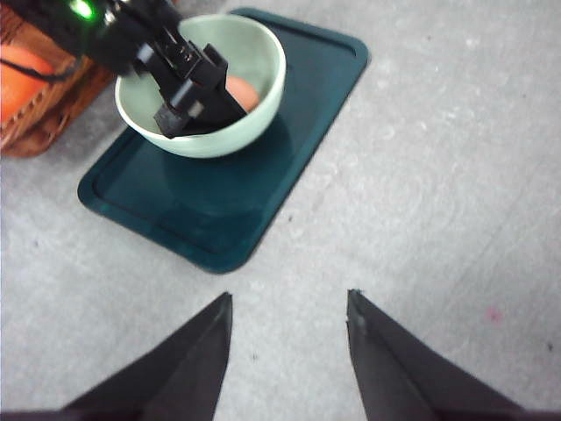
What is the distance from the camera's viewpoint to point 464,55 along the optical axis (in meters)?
0.382

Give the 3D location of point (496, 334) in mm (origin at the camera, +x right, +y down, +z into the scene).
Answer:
(139, 83, 265)

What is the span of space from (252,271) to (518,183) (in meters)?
0.220

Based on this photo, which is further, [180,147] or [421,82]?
[421,82]

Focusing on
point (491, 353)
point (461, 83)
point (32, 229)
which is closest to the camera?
point (491, 353)

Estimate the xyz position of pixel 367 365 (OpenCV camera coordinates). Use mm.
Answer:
(20, 39, 99)

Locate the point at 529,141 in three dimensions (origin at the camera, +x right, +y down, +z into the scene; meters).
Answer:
(0.201, -0.056, 0.332)

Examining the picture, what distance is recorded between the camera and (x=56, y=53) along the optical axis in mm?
411

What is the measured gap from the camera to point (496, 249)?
29.2 cm

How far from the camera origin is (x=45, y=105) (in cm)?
30.7

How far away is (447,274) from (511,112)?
165 millimetres

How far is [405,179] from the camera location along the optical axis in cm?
32.4

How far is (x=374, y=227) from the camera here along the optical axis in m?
0.306

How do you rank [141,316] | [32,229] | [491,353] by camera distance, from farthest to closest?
[32,229] → [141,316] → [491,353]

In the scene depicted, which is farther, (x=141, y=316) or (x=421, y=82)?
(x=421, y=82)

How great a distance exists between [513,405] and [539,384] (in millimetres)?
231

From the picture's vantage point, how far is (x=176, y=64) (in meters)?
0.247

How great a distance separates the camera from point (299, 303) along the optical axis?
0.283 meters

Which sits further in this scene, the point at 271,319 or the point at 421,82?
the point at 421,82

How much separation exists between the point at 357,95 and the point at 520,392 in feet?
0.865

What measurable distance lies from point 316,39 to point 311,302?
263 mm

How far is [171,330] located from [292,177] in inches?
5.79

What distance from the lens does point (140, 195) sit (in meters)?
0.329
